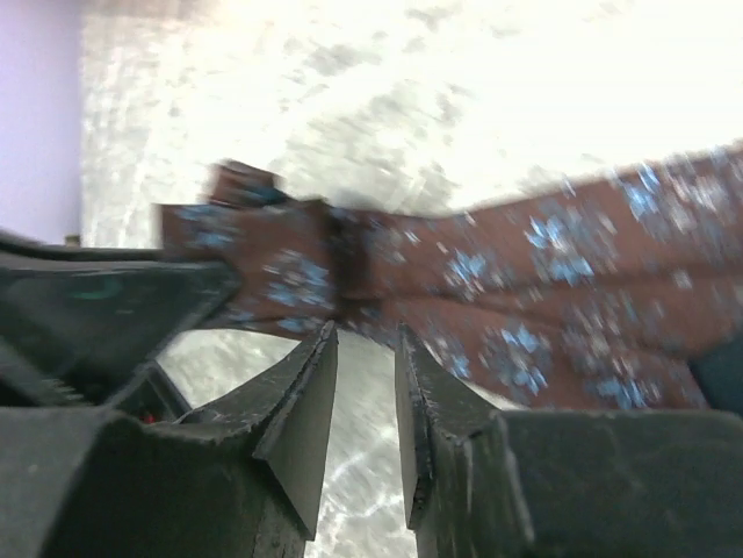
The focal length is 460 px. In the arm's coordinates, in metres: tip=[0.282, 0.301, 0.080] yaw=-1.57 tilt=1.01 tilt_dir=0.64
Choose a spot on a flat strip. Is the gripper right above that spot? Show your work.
Flat strip: pixel (521, 278)
Going straight down, the gripper lands at: (470, 306)
Error right in the image: about 0.023 m
Error up in the image: about 0.014 m
Image right, in the arm's axes = (cos(yaw), sin(yaw)) = (cos(-1.57), sin(-1.57)) = (0.001, -1.000)
Image up, in the arm's axes = (-sin(yaw), cos(yaw)) = (1.000, 0.001)
Move = error right * image right + error up * image up = 0.023 * (0.001, -1.000) + 0.014 * (1.000, 0.001) = (0.014, -0.023) m
Target = tip + move = (0.282, 0.301) + (0.014, -0.023) = (0.296, 0.278) m
Distance to move = sqrt(0.014^2 + (-0.023)^2) = 0.027 m
Lined up (within 0.02 m)? 0.027 >= 0.02, so no
